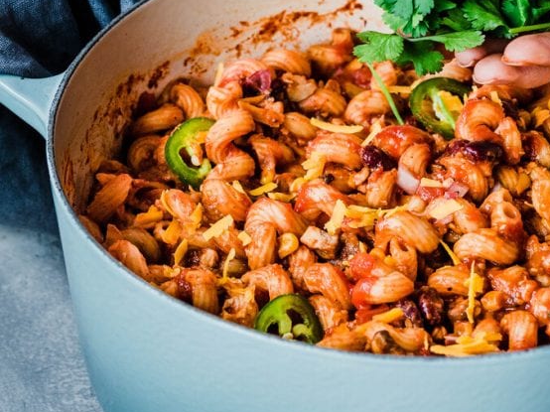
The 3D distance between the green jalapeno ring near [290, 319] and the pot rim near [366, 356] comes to 10.2 cm.
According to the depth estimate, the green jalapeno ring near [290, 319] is 71.0 cm from the camera.
